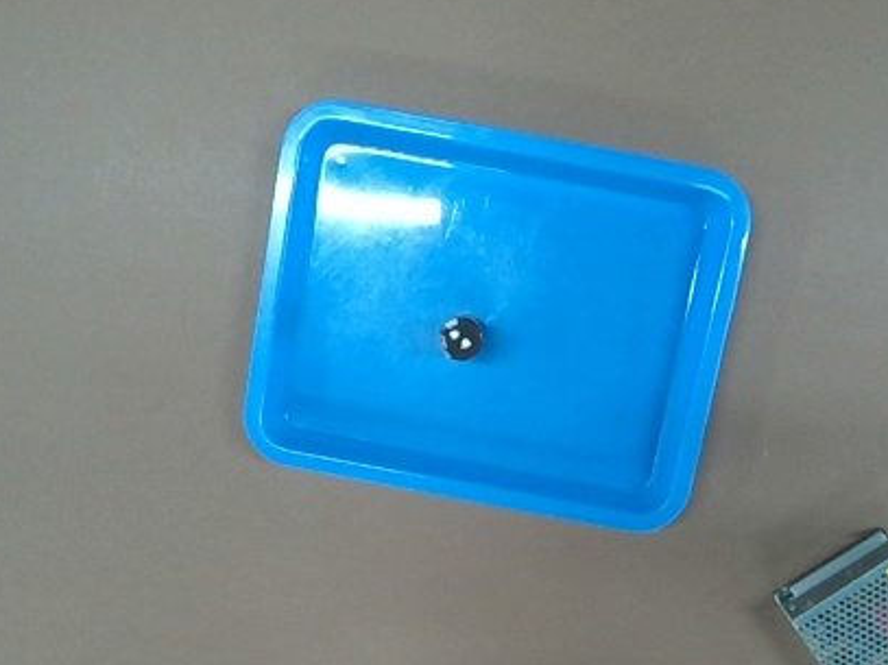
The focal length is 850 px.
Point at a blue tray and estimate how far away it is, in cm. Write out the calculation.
Position in the image: (590, 262)
Edges: (264, 273), (719, 359)
Apparent span = √((719 - 264)² + (359 - 273)²) = 463 px
True span ≈ 33.3 cm
Distance from the camera = focal length · true span / apparent span = 850 · 33.3 / 463 = 61.1 cm
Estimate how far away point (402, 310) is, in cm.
63.7
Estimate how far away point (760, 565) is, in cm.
66.1
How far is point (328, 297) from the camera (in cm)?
63.7
